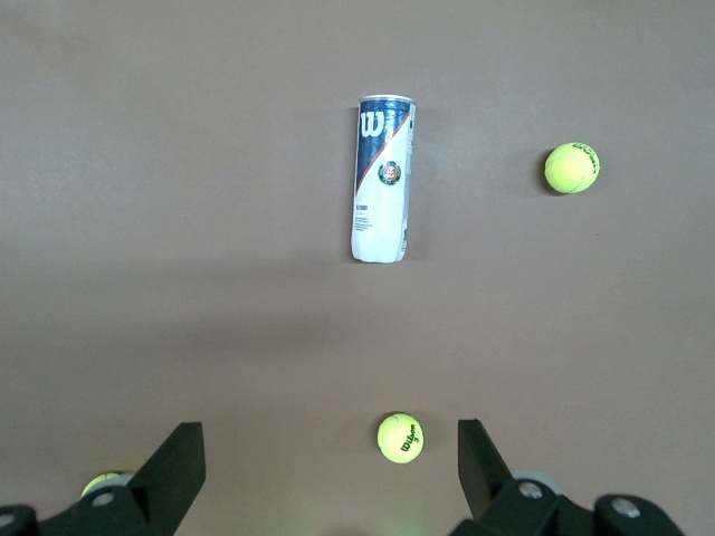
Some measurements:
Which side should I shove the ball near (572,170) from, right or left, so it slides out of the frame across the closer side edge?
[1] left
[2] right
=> 1
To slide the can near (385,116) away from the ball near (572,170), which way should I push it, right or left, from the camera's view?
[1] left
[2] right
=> 1
